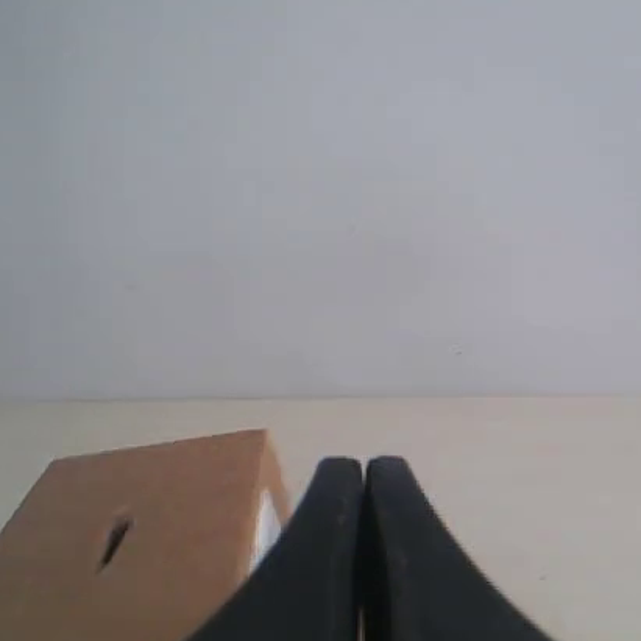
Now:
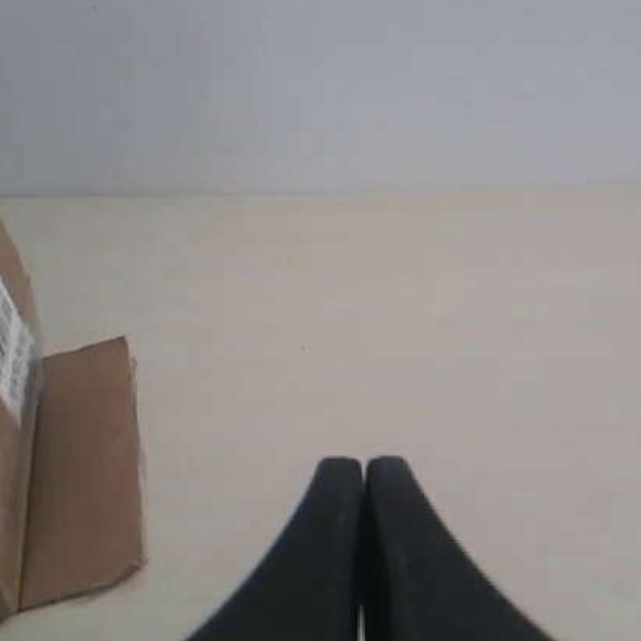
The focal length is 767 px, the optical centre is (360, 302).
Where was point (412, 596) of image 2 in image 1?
on the gripper
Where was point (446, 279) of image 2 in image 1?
out of view
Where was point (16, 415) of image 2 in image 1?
hidden
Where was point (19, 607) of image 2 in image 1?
out of view
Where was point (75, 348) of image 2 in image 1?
hidden
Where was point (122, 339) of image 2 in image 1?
hidden
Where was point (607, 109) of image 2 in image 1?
out of view
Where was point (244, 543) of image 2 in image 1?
out of view
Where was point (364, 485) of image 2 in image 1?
on the gripper
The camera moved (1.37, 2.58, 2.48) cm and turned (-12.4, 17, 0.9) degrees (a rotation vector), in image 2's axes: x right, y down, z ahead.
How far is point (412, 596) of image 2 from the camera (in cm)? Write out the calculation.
In image 1: it moves with the camera, so can't triangulate
Estimated depth ≈ 7.8 cm
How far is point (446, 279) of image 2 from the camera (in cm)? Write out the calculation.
In image 1: out of view, so can't triangulate
Estimated depth ≈ 54.9 cm
